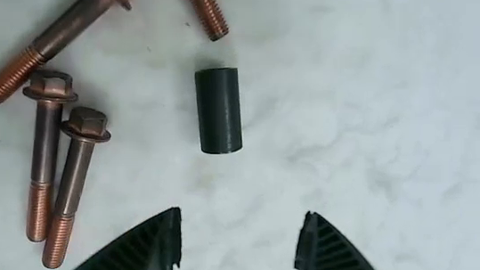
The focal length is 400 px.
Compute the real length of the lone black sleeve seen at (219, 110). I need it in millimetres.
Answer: About 34mm
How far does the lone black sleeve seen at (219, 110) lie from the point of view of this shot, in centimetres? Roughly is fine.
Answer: About 16cm
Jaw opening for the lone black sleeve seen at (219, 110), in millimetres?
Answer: About 17mm
